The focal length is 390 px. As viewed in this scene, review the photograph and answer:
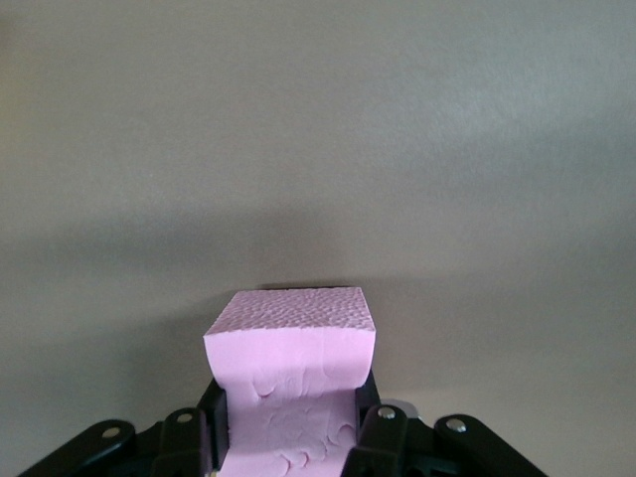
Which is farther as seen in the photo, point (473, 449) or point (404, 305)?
point (404, 305)

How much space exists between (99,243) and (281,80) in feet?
0.404

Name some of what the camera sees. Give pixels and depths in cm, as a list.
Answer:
- pink block (294,389): 13.1 cm

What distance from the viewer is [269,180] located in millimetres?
190

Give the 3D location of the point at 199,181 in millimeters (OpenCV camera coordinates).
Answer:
(-60, -29, 190)

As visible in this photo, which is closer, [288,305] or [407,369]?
[288,305]

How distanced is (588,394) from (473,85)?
172mm

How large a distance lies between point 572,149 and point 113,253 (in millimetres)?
234

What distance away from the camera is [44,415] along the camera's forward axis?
213 mm

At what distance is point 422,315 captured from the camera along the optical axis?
0.652 ft

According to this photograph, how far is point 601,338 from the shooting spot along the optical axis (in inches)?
7.81

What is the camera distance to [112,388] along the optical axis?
8.17 inches

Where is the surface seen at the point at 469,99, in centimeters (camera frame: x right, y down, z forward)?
(7.1, -6.7, 18.2)

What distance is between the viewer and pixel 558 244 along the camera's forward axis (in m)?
0.192

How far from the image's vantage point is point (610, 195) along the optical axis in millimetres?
187

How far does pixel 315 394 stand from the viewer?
13.1cm

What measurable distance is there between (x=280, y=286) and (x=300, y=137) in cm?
7.5
